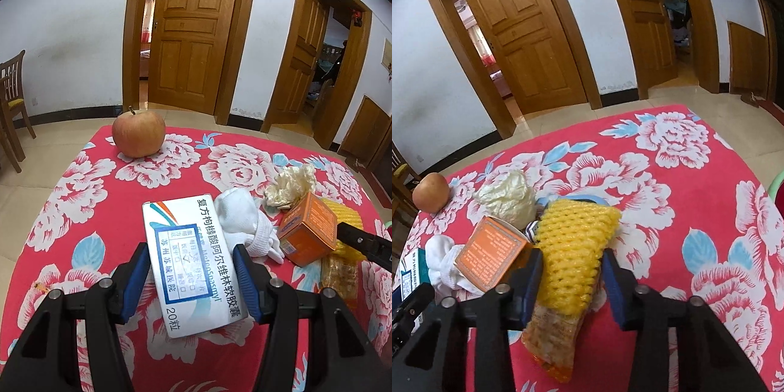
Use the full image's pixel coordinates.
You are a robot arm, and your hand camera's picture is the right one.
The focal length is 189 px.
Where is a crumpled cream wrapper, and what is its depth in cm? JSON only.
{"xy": [506, 196], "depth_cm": 14.5}
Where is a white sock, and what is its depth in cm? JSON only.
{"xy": [443, 260], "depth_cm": 14.2}
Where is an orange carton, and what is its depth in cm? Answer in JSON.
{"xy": [492, 254], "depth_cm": 11.9}
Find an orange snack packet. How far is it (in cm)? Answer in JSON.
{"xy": [552, 337], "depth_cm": 9.9}
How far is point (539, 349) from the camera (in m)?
0.097
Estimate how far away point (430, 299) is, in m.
0.124
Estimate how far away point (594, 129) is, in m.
0.267
